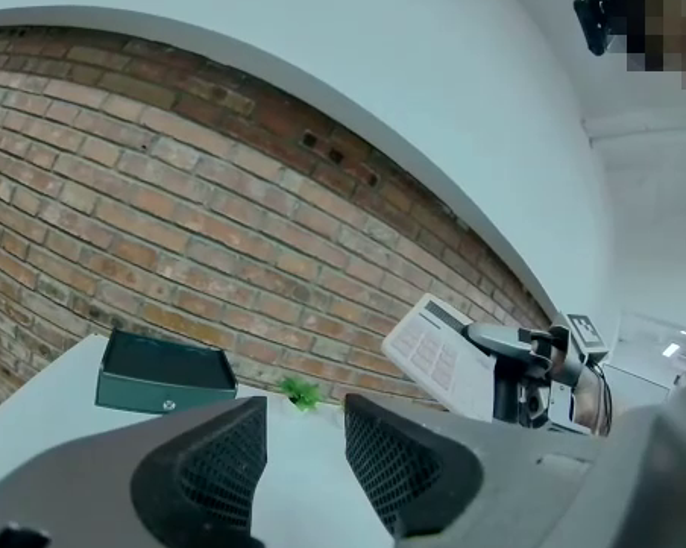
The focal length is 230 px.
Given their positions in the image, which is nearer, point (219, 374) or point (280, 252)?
point (219, 374)

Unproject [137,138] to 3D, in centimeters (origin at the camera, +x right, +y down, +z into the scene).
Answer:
(-45.9, -32.0, 35.7)

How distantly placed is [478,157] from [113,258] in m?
0.971

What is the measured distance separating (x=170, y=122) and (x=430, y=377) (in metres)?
0.677

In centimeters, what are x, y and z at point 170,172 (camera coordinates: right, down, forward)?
(-38.0, -23.5, 40.5)

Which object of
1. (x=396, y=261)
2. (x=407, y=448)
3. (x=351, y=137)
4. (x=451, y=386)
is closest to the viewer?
(x=407, y=448)

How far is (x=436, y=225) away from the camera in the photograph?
0.727 m

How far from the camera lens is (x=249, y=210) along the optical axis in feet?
1.617

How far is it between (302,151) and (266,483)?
0.694 m

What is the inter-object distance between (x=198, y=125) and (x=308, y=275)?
457 millimetres

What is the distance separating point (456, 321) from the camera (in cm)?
28.0

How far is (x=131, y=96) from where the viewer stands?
32.6 cm

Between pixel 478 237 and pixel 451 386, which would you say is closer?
pixel 451 386

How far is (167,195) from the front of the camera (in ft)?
1.346

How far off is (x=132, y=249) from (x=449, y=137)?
81.3cm

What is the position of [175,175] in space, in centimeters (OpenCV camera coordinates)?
(-37.0, -22.8, 41.1)

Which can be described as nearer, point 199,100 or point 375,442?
point 375,442

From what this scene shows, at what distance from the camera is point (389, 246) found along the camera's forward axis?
0.662 m

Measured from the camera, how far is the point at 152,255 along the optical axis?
412 mm

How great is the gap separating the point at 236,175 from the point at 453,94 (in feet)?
1.984

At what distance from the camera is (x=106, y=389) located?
225 mm

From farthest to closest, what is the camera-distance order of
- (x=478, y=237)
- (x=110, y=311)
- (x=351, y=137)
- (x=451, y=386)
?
(x=478, y=237) → (x=351, y=137) → (x=110, y=311) → (x=451, y=386)

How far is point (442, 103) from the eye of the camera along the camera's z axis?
50.0cm
